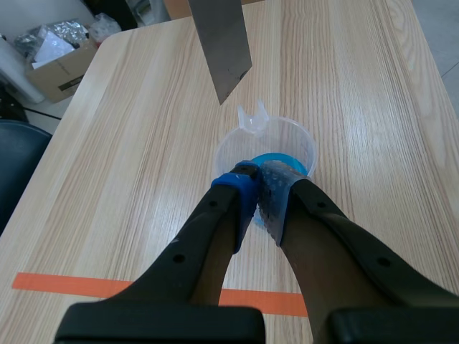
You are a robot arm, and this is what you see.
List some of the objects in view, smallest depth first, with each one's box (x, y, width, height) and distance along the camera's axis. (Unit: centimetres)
1. orange tape strip: [12, 272, 295, 45]; 26.6 cm
2. clear plastic cup: [214, 101, 104, 76]; 28.8 cm
3. dark chair: [0, 120, 52, 115]; 46.7 cm
4. cardboard box: [26, 39, 71, 63]; 185.7 cm
5. clear plastic bag: [14, 19, 74, 41]; 185.9 cm
6. clear plastic bag: [89, 13, 32, 32]; 190.9 cm

